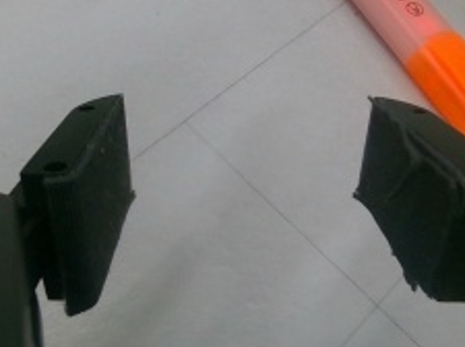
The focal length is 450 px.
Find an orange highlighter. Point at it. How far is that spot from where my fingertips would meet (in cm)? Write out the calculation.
Where the fingertips would meet: at (236, 154), depth ~ 10.8 cm
Orange highlighter: at (461, 85), depth ~ 16.6 cm
Ahead = object depth - fingertip depth = 16.6 - 10.8 = 5.8 cm
Right of the fingertips ~ 8.6 cm
Down from the fingertips ~ -2.8 cm
Distance = sqrt(ahead**2 + right**2 + down**2) = sqrt(5.8**2 + 8.6**2 + (-2.8)**2) = 10.7 cm
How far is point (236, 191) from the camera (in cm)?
15.7
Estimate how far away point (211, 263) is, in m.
0.146
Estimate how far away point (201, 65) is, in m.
0.182
